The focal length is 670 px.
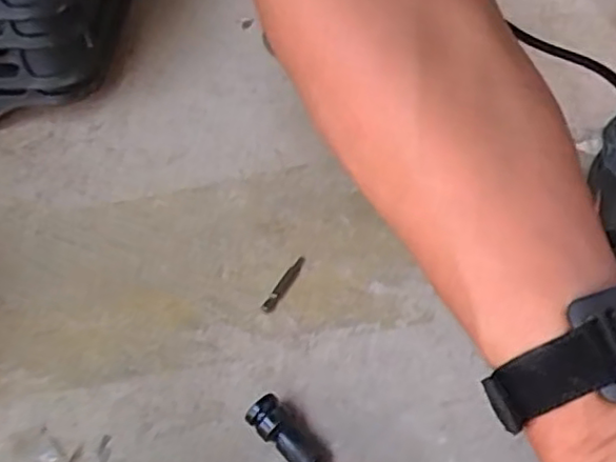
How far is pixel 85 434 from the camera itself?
0.398m

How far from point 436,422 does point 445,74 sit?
0.230 metres

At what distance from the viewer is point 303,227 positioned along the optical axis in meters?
0.491

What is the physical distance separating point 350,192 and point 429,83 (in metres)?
0.264

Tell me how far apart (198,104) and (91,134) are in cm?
9.1

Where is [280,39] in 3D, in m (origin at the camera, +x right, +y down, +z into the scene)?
(-0.011, -0.078, 0.277)

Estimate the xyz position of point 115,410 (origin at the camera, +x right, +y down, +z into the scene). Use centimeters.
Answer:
(-11.7, 11.0, 40.7)

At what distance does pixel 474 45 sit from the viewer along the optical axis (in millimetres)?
260

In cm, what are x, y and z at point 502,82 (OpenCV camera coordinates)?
(7.4, -5.6, 25.8)

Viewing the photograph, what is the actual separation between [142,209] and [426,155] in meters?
0.303

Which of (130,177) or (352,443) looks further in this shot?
(130,177)

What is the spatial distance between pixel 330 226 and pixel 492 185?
0.847 feet

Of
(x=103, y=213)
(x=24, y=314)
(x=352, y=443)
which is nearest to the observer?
(x=352, y=443)

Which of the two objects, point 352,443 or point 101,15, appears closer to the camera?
point 352,443

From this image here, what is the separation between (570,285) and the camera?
0.228 metres

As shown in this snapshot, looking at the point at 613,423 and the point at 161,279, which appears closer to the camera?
the point at 613,423

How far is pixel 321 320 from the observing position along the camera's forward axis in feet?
1.459

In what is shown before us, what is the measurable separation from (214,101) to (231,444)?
301mm

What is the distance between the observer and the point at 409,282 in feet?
1.516

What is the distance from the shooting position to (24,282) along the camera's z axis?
466 mm

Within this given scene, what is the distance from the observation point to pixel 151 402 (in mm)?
410

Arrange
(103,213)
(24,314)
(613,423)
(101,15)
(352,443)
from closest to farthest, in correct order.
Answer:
(613,423)
(352,443)
(24,314)
(103,213)
(101,15)

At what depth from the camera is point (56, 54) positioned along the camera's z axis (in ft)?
1.729
